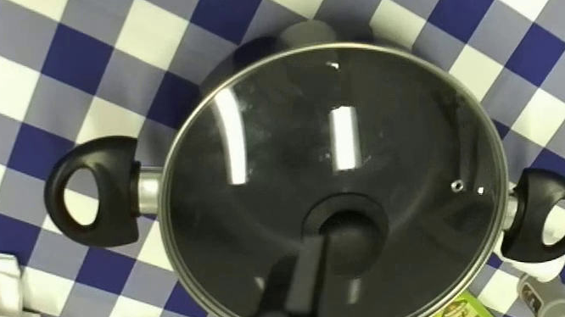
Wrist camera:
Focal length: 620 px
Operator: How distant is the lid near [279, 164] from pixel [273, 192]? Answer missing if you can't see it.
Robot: 0.9 inches
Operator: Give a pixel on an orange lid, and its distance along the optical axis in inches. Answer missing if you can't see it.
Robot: missing
